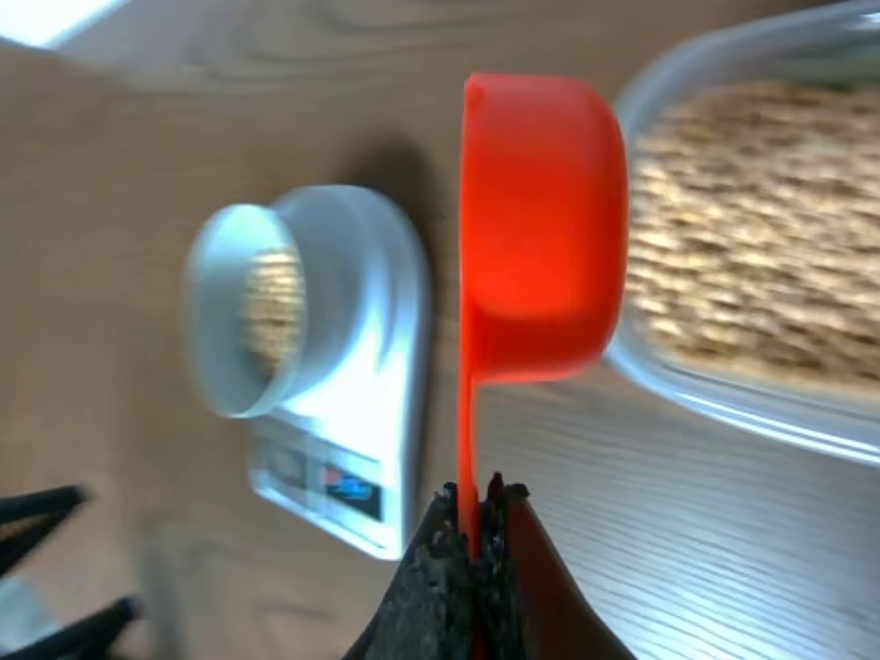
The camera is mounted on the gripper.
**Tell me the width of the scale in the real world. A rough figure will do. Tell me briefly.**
For the scale, the width is 0.14 m.

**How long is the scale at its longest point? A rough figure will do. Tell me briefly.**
The estimated length of the scale is 0.22 m.

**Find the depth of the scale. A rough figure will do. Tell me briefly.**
The scale appears at a camera distance of 0.37 m.

